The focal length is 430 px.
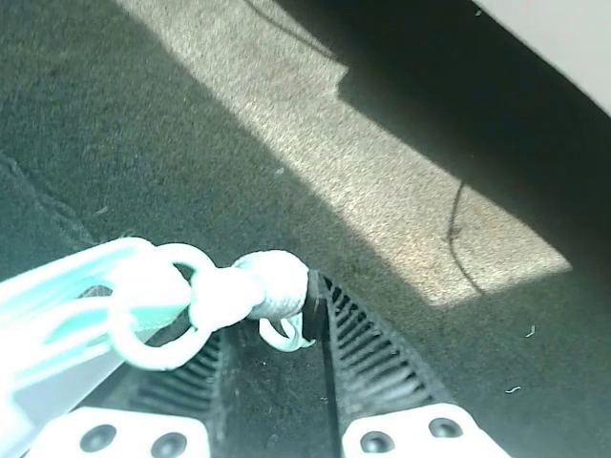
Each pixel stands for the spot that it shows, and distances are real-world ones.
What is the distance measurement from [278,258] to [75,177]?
0.15m

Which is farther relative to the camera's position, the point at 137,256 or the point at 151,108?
the point at 151,108

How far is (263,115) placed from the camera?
22.7 cm

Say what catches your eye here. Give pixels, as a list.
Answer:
- pale ring (148, 363)

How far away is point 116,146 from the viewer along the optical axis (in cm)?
21.8

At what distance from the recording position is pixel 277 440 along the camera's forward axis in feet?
0.70

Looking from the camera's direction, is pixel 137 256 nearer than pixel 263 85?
Yes

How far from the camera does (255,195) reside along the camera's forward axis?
225 mm

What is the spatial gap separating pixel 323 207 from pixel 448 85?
9.5cm

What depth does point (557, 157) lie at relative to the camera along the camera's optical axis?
239mm

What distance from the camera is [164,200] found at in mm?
219

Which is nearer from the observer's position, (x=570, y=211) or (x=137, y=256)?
(x=137, y=256)

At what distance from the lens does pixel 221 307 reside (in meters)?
0.09

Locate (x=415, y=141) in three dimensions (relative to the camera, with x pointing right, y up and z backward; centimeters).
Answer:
(5.4, 4.7, -23.2)

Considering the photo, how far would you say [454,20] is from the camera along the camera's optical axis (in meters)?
0.23

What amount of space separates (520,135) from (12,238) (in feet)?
0.88

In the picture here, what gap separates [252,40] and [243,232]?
100 mm

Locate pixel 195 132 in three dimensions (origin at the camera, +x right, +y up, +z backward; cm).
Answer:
(-6.2, 5.0, -22.3)
